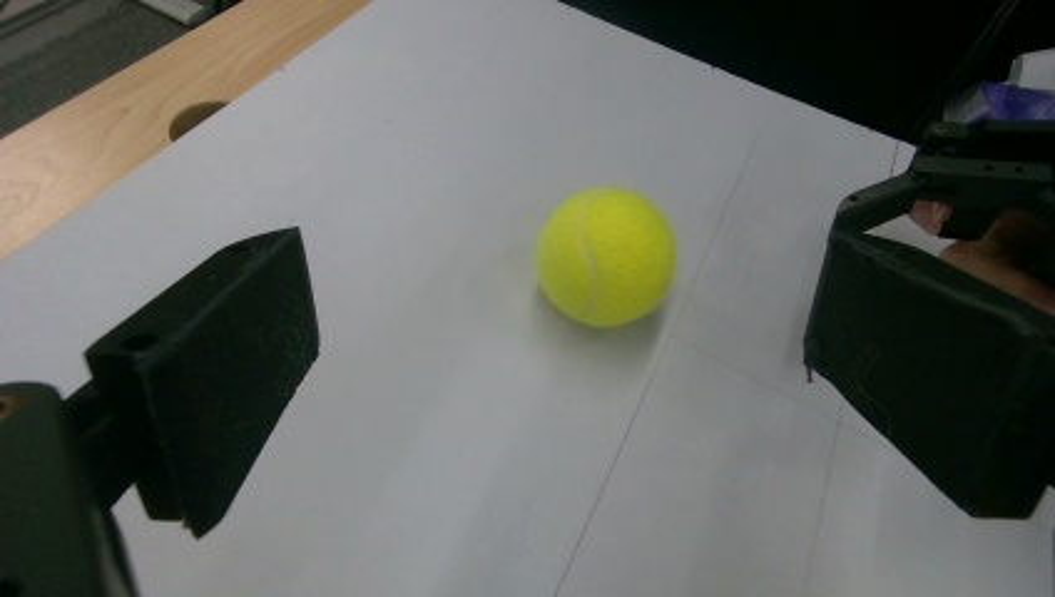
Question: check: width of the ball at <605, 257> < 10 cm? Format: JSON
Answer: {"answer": true}

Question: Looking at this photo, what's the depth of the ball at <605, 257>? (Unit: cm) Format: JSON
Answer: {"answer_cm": 23.2}

